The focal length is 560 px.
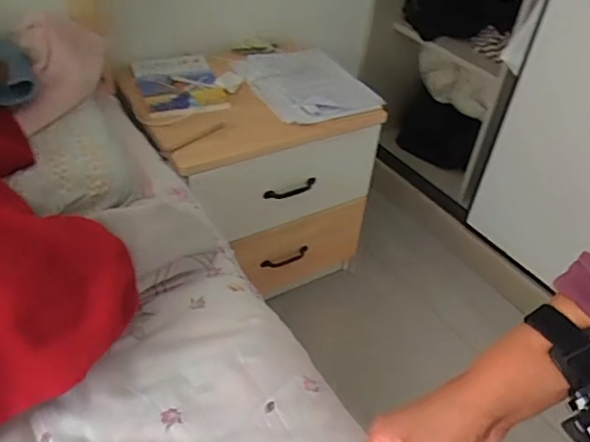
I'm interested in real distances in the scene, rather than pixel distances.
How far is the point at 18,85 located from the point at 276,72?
21.96 inches

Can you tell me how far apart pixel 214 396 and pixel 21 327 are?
0.753 feet

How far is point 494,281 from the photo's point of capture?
1.537 m

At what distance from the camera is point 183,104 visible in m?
1.103

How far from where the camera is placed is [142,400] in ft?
2.154

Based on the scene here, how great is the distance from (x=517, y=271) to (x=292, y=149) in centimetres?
81.8

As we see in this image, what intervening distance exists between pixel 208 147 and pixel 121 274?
425 mm

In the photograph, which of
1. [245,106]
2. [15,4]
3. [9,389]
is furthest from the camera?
[245,106]

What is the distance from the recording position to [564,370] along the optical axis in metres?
0.368

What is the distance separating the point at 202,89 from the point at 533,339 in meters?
0.925

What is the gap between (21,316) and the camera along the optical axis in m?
0.565

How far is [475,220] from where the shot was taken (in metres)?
1.497

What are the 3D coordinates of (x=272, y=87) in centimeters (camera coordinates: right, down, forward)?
(-4.9, -28.8, 120.2)

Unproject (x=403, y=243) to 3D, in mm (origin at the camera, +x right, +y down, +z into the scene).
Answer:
(300, 63, 1543)

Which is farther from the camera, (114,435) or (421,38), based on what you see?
(421,38)

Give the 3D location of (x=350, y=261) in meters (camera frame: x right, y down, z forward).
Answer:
(0.148, 0.109, 1.486)

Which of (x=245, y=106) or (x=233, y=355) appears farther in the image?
(x=245, y=106)

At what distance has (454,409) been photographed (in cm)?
37.5

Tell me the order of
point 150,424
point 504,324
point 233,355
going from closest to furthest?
1. point 150,424
2. point 233,355
3. point 504,324

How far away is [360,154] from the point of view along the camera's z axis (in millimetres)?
1204

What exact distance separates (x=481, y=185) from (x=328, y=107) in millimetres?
522

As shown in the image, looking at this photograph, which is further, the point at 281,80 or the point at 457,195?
the point at 457,195

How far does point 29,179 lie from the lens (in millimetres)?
804
